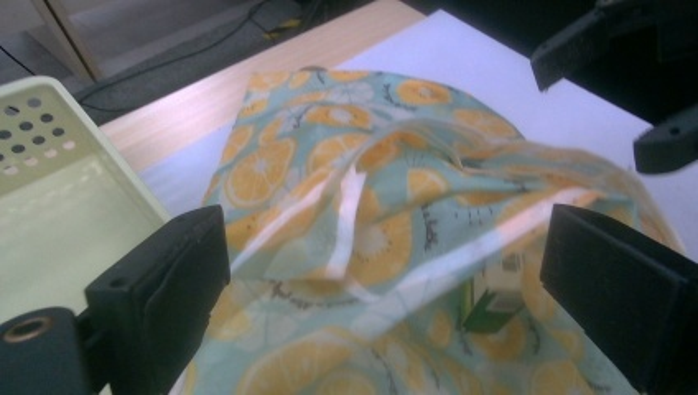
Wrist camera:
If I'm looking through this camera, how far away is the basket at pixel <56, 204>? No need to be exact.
31 cm
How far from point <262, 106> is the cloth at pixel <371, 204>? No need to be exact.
20 cm
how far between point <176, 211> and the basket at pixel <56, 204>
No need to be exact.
10 cm
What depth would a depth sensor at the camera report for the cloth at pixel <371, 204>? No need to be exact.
17 cm
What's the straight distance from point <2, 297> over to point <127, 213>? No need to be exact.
10 cm
